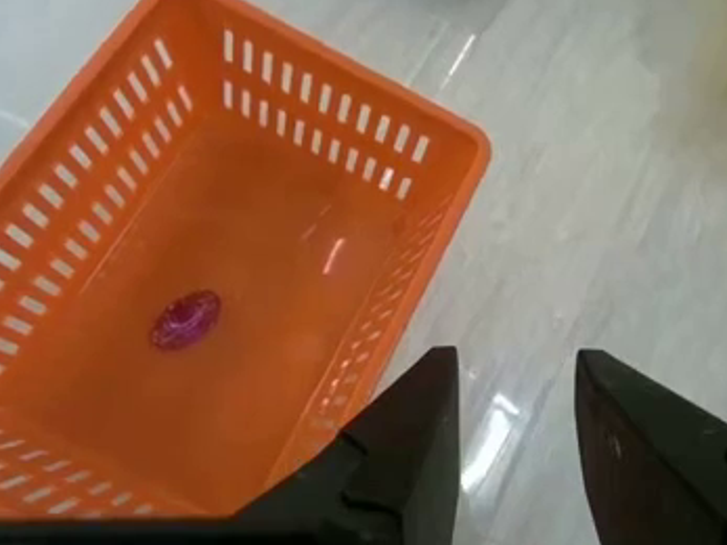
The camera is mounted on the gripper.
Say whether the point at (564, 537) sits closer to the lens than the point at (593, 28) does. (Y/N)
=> Y
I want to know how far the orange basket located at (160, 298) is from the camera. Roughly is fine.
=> ~24 centimeters
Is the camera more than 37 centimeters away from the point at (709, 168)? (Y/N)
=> N
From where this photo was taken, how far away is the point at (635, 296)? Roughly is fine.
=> ~26 centimeters
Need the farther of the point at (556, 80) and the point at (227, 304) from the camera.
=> the point at (556, 80)
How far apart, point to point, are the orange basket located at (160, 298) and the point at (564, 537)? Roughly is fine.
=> ~16 centimeters
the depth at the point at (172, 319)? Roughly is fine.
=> ~24 centimeters
